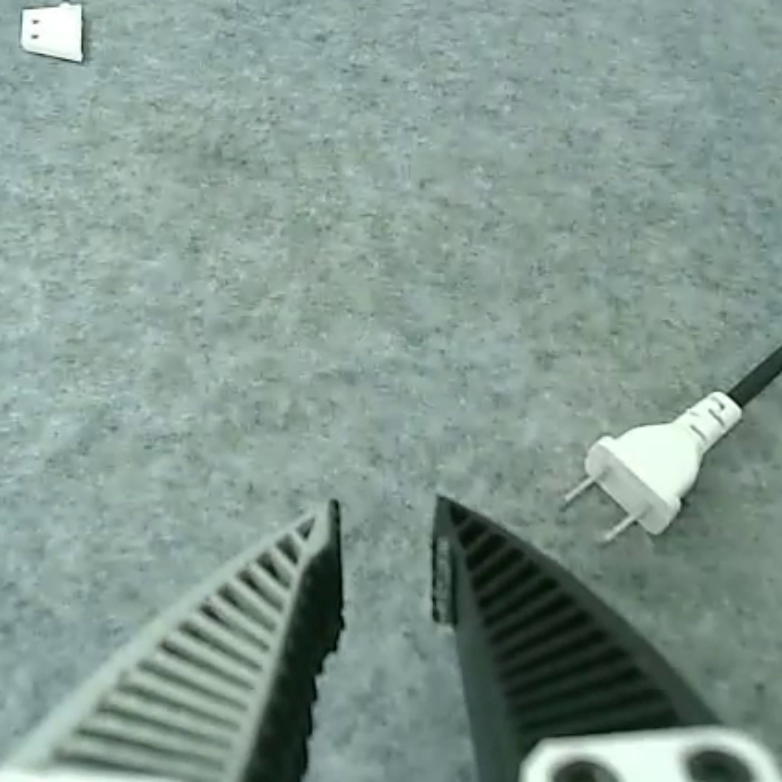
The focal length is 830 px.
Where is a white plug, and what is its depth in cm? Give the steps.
Position in the image: (647, 466)
Edge pixels: (617, 437), (691, 486)
Size in the image = √((691 − 617)² + (486 − 437)²) = 89 px
True size ≈ 2.0 cm
Depth = focal length × true size ÷ size in the image = 830 × 2.0 ÷ 89 = 18.7 cm
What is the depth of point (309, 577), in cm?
10.9
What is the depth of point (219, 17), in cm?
29.4
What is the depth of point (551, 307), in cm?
23.3
